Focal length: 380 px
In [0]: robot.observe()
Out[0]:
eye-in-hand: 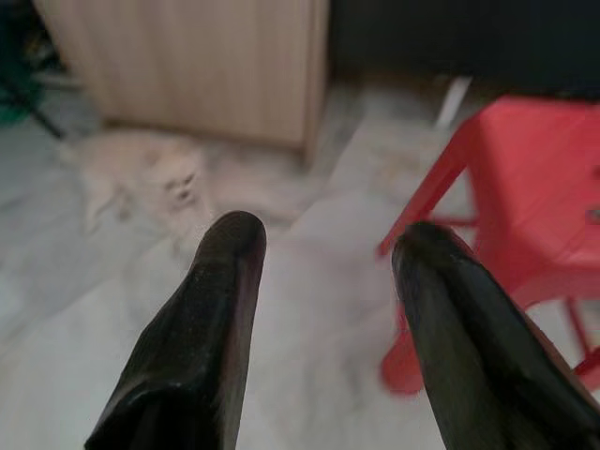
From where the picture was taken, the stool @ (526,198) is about 16.4 inches away.
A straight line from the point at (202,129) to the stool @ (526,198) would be 30.3 inches long.
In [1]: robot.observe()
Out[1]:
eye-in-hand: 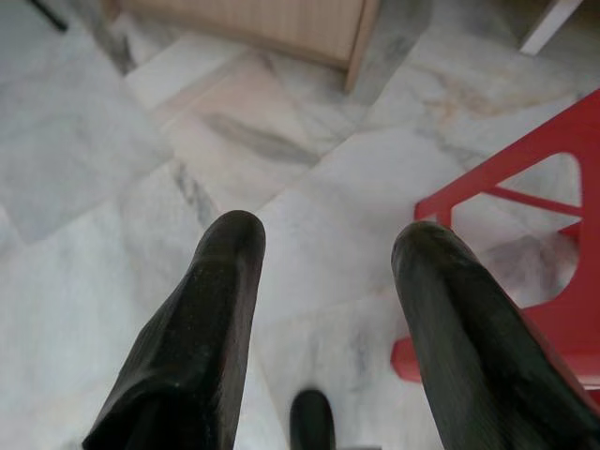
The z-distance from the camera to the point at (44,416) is 23.8 inches.
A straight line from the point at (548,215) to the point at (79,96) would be 39.6 inches long.
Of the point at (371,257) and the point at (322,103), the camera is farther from the point at (322,103).
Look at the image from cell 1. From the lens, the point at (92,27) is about 33.9 inches away.
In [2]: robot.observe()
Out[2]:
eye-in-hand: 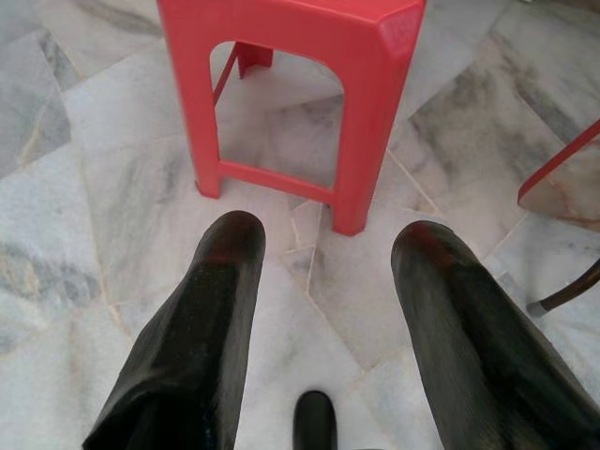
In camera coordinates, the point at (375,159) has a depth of 20.4 inches.
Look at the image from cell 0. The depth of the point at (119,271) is 32.9 inches.
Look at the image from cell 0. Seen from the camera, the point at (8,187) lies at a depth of 37.1 inches.
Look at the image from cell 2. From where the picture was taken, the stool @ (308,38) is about 14.3 inches away.
